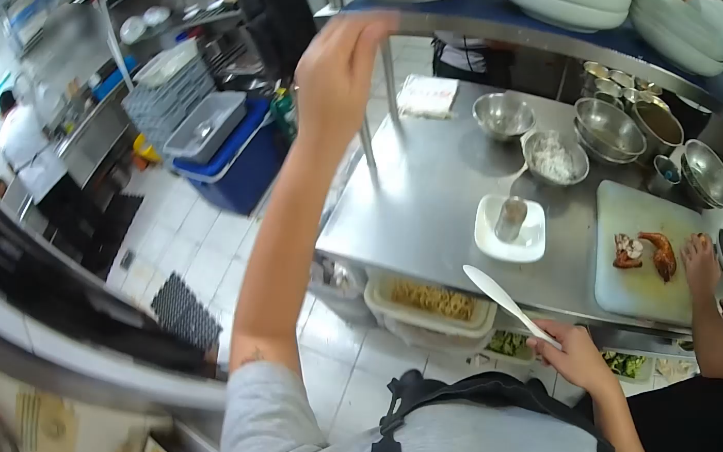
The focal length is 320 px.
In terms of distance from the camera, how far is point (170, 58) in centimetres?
150.3

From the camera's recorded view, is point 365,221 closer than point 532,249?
No

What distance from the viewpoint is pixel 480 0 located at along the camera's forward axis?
1.303 feet

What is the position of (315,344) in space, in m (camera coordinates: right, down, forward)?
(-0.224, 0.554, 1.415)

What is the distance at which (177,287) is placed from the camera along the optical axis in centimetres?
174.6

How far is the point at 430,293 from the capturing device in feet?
2.941

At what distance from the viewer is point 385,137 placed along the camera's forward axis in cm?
86.6

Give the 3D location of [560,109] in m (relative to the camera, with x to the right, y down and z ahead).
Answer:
(1.093, -0.646, 1.426)

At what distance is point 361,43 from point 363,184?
23.09 inches

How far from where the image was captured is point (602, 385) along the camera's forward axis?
10.53 inches

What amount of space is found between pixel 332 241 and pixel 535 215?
0.451 m

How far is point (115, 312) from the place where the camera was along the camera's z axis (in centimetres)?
164.9

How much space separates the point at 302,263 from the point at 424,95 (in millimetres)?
782

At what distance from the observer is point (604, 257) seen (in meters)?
0.518

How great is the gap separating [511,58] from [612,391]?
1.228m

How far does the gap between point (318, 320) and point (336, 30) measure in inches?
57.07

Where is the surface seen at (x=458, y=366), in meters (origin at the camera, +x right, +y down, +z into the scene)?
(0.417, 0.629, 1.270)

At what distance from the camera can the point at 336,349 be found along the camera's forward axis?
1.390 metres

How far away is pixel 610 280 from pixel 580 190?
0.916 ft
